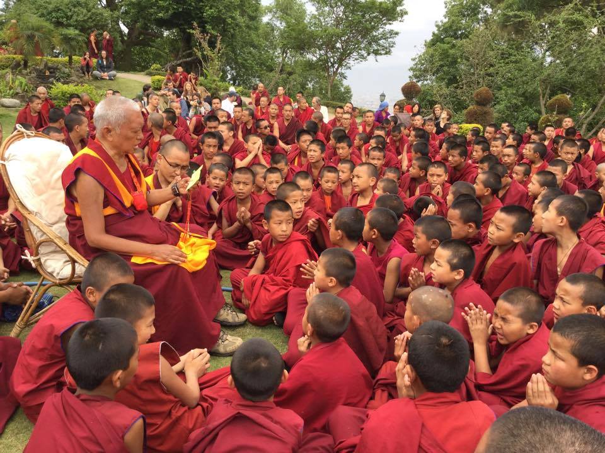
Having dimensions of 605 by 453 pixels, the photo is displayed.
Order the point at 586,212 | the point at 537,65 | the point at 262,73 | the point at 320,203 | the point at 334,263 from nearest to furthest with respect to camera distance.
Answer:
the point at 334,263 < the point at 586,212 < the point at 320,203 < the point at 537,65 < the point at 262,73

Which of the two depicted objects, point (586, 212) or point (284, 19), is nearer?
point (586, 212)

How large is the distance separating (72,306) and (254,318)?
1.78 meters

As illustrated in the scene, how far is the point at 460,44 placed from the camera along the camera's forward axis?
2356 centimetres

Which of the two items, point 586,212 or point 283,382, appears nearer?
point 283,382

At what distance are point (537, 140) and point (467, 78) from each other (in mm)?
13034

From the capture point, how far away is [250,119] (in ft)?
34.2

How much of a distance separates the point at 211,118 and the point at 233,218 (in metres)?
4.01

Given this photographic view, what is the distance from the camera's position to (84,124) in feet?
21.4

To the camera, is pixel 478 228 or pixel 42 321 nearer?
pixel 42 321

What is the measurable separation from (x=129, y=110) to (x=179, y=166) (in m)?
1.03

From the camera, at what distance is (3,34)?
62.6ft

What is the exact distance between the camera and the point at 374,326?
10.9 feet

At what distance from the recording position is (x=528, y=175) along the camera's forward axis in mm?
6770

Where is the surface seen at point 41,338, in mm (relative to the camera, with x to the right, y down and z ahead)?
(-1518, 654, 2664)

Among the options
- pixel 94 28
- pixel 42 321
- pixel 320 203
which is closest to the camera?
pixel 42 321

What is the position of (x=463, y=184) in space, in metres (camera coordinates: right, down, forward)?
(1.90, -0.50, 5.42)

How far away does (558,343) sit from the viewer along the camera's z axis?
2.34m

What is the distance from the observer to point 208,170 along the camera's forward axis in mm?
6211

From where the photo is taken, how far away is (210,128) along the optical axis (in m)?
8.91

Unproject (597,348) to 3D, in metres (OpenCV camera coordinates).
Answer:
(1.45, 0.60, 2.26)

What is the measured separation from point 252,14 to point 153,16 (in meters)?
6.51

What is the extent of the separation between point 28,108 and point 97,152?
7.75m
